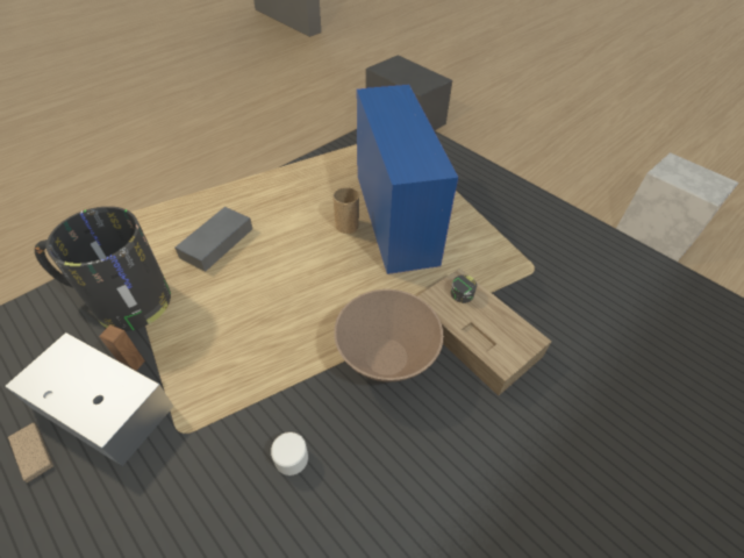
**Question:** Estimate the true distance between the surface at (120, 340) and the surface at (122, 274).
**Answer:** Approximately 70 millimetres.

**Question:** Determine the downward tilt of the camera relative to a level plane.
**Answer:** Approximately 49°.

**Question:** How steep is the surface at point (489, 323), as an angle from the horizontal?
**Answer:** Approximately 0°.

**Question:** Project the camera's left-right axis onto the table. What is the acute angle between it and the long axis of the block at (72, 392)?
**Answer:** Approximately 27°.

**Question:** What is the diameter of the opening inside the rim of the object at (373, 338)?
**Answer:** Approximately 112 millimetres.

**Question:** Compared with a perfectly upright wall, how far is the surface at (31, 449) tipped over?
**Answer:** Approximately 90°.

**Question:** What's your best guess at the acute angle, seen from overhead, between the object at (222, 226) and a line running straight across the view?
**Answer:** Approximately 59°.

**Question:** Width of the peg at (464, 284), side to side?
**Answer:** Approximately 29 millimetres.

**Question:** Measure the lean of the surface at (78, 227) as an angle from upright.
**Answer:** Approximately 0°.

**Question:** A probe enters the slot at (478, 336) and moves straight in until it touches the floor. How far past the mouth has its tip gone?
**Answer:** Approximately 5 millimetres.

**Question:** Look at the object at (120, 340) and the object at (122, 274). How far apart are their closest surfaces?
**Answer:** Approximately 36 millimetres.

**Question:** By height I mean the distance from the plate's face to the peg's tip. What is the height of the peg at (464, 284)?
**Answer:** Approximately 19 millimetres.

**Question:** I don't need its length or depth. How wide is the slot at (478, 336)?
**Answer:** Approximately 17 millimetres.

